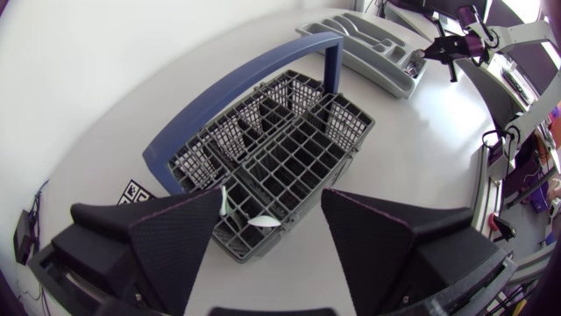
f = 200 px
Q: How far away does the white utensil at <259, 223> sit from the point where this was shot? Give it in inches.
A: 6.0 inches.
Q: Tell me how far into the scene pixel <153, 50> sits, measured from the camera. Give it in inches.
A: 19.5 inches.
Q: Is pixel <184, 262> nearer than 1 inch to the camera or not?
A: No.
